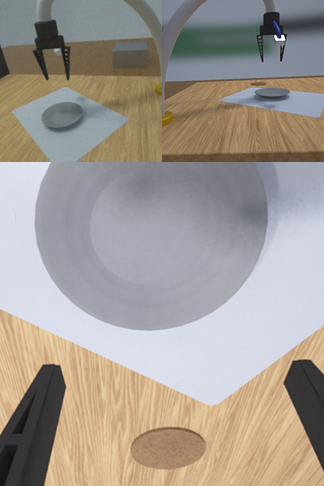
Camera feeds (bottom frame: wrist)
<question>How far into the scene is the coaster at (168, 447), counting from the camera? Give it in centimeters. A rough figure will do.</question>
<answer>41 centimeters.</answer>
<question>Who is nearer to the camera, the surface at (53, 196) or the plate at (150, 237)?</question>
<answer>The surface at (53, 196).</answer>
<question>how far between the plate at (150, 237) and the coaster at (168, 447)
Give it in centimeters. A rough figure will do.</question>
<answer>29 centimeters.</answer>
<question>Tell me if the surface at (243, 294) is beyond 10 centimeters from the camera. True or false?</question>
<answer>True.</answer>
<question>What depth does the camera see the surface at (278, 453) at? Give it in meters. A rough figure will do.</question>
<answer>0.44 meters.</answer>
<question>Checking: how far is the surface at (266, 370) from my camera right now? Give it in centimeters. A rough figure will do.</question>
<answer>33 centimeters.</answer>
